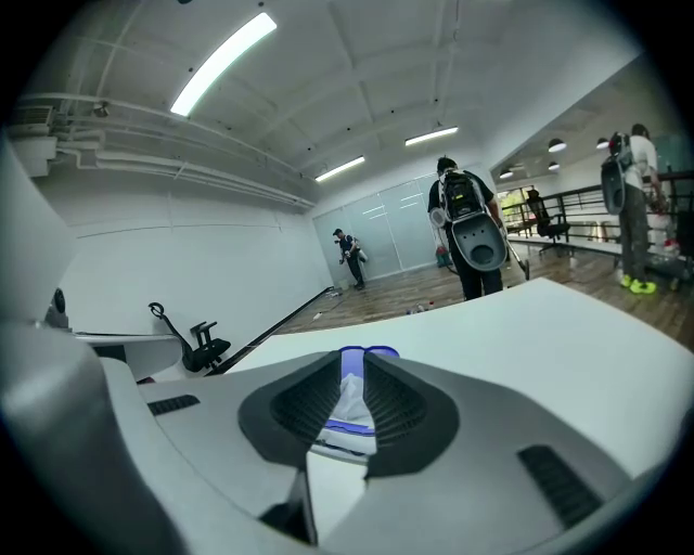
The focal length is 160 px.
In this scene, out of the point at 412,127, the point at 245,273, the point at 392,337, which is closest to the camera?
the point at 392,337

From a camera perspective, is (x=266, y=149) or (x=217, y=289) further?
(x=266, y=149)

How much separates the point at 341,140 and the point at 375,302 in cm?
371.2

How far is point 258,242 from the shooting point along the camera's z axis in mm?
3123

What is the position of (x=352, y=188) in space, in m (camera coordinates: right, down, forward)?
(0.161, -2.511, 4.432)

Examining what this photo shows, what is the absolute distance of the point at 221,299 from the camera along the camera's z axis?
2.130 meters

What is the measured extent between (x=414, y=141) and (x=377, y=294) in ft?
10.819

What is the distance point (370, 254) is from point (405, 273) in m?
1.144

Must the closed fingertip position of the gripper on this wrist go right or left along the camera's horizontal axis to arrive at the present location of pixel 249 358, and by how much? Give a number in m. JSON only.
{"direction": "left", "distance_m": 0.294}

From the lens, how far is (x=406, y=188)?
13.083ft

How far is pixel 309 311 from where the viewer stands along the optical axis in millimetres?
3479

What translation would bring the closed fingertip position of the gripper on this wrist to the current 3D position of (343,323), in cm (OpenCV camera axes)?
(-5.6, 67.6, 224.1)

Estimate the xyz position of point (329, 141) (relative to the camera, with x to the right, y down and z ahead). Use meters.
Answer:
(-0.438, -3.181, 3.268)

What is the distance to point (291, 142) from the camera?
2.968m

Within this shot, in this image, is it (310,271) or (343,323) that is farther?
(310,271)

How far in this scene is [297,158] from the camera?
357.5 cm

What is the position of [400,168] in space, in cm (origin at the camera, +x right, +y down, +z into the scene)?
(145.9, -290.2, 391.2)

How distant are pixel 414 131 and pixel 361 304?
14.898 feet

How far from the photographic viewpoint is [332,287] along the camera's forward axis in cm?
524.9

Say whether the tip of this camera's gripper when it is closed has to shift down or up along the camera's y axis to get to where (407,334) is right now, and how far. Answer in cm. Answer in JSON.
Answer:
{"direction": "down", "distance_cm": 7.8}

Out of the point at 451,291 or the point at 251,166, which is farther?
the point at 251,166

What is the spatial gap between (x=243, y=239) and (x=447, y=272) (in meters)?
4.094

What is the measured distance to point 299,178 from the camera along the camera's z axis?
419.7 centimetres

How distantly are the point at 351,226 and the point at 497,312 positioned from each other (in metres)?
4.658

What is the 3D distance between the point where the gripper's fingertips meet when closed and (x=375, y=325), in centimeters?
33.1

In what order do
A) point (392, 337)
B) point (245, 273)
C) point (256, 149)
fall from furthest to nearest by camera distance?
point (245, 273), point (256, 149), point (392, 337)

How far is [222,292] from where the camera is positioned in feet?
7.146
